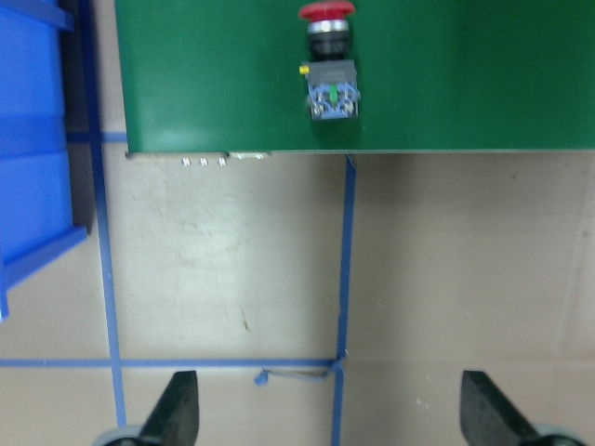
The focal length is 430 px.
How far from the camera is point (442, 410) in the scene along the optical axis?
0.486 meters

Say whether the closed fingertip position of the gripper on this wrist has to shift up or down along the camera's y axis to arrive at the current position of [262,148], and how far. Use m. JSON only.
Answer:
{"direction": "up", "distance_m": 0.117}

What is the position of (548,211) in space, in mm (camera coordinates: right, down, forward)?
(250, -14, 433)

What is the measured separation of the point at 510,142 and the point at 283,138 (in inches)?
7.08

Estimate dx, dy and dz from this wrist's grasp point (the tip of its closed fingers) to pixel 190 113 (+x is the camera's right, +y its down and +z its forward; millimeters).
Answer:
(-96, -142, 167)

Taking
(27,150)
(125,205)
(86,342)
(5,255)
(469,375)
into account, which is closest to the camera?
(469,375)

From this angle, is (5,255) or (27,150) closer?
(5,255)

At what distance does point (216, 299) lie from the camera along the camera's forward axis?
444mm

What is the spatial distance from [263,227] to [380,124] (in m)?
0.157

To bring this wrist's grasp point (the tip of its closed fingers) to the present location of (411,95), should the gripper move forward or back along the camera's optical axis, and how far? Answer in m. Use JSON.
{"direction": "forward", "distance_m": 0.170}

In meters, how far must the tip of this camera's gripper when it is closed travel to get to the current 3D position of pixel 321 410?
0.353

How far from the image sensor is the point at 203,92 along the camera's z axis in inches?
12.77

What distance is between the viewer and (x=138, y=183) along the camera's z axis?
1.352 feet

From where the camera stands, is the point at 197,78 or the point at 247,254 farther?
the point at 247,254

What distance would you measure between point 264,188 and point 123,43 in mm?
171

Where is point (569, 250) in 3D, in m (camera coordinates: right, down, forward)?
(0.278, 0.026, 0.444)

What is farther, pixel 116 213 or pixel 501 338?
pixel 501 338

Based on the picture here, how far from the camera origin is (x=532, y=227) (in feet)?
1.433

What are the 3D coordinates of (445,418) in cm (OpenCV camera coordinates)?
(16.5, 22.0, 48.9)

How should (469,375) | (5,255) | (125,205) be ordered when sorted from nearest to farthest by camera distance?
(469,375), (5,255), (125,205)

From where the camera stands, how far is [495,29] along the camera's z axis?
1.053 ft

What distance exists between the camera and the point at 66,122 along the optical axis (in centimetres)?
39.5

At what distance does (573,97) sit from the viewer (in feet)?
1.096

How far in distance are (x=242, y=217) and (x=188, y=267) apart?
75 millimetres

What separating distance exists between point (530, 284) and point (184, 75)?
0.393 metres

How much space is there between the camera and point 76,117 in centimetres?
39.4

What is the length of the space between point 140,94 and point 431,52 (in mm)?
220
